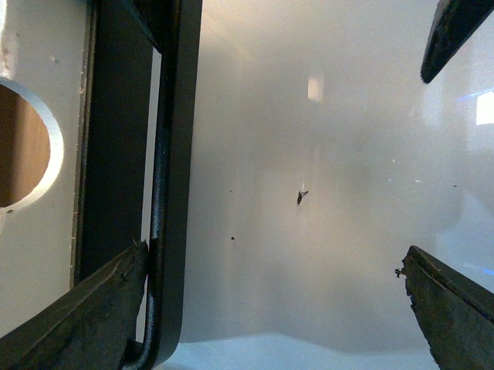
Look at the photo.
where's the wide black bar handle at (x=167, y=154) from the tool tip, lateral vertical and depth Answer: 0.033 m left, 0.032 m up and 0.009 m forward
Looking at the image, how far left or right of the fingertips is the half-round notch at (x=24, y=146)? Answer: 0.157 m left
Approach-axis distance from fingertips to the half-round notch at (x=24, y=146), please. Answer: 0.113 m
